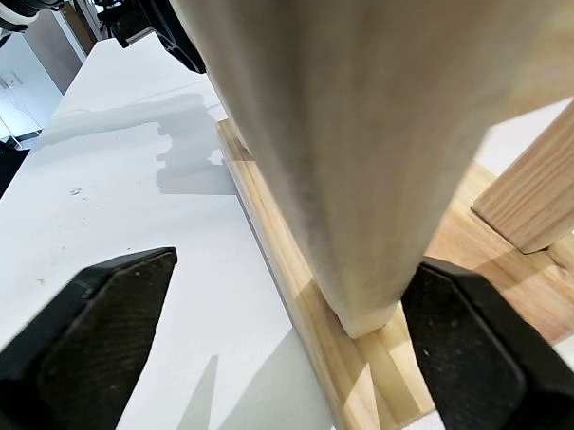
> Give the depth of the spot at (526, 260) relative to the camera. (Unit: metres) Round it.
I'd estimate 0.14 metres.
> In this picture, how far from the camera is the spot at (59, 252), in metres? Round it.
0.21 metres or so.
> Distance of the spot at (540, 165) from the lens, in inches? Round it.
It's about 5 inches away.
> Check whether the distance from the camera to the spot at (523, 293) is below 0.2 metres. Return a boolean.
True
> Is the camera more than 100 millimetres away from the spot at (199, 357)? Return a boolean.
True
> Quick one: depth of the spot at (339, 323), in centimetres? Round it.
Approximately 13 centimetres.
